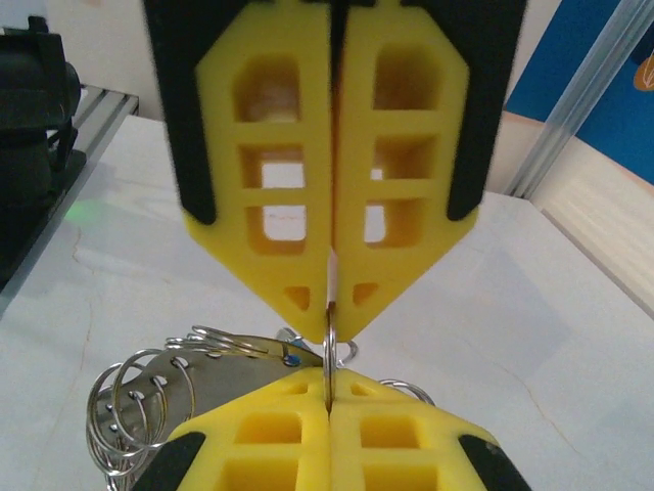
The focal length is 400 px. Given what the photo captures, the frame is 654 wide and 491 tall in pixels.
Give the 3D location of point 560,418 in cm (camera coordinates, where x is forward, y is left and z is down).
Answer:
(33.8, -20.0, 14.7)

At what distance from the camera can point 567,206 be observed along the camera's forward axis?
723 millimetres

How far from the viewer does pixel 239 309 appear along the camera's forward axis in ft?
1.079

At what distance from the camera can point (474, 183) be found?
0.069 meters

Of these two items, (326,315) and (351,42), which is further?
(326,315)

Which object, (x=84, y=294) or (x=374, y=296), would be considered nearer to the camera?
(x=374, y=296)

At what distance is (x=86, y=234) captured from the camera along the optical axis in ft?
1.129

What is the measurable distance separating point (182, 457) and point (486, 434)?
4.8cm

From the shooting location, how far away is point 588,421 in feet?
1.130

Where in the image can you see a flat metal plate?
[195, 381]

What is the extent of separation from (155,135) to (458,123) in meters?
0.540

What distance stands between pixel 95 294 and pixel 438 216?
0.982 ft

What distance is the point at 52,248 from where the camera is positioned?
32.0 cm

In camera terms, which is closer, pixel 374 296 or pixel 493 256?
pixel 374 296

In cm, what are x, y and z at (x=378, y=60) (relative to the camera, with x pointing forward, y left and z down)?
(6.2, -0.8, -2.8)

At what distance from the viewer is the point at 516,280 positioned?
50.5 cm

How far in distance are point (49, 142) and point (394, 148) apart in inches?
14.60

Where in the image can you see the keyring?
(328,353)

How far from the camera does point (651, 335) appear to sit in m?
0.497
